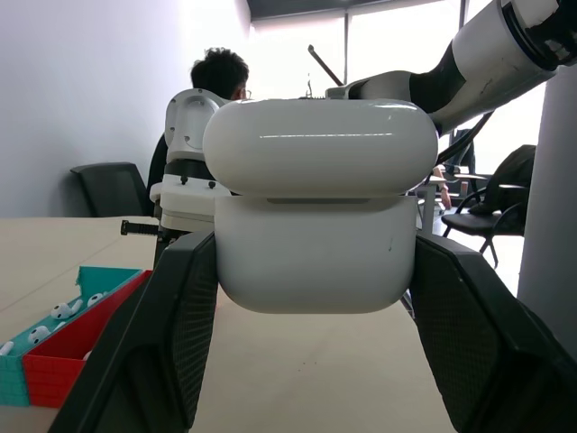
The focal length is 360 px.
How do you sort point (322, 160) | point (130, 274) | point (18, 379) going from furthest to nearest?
1. point (130, 274)
2. point (18, 379)
3. point (322, 160)

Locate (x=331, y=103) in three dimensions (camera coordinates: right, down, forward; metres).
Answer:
(0.009, -0.025, 0.077)

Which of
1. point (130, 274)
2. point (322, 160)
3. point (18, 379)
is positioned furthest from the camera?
point (130, 274)

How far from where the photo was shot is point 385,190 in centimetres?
7.8

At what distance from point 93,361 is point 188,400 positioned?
20 mm

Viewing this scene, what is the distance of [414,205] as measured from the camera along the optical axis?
87 millimetres

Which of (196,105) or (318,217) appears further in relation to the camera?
(196,105)

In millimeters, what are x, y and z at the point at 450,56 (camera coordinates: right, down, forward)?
(131, -131, 284)

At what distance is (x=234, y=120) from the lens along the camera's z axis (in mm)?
76

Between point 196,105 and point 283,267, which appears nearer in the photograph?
point 283,267

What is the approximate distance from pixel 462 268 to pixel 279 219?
0.04m

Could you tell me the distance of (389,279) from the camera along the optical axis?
83 millimetres

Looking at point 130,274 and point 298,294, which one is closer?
point 298,294

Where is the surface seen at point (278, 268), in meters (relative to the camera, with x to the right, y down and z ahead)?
(-0.002, 0.012, 0.084)

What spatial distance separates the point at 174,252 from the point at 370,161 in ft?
0.15

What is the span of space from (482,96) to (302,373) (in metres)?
0.25

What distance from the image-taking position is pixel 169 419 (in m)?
0.07

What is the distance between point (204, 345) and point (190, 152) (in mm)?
223

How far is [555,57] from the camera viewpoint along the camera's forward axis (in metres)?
0.24

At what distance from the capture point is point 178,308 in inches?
2.47

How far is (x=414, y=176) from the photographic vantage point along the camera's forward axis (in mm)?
77

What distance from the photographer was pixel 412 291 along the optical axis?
93mm

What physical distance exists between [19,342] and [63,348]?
27 millimetres
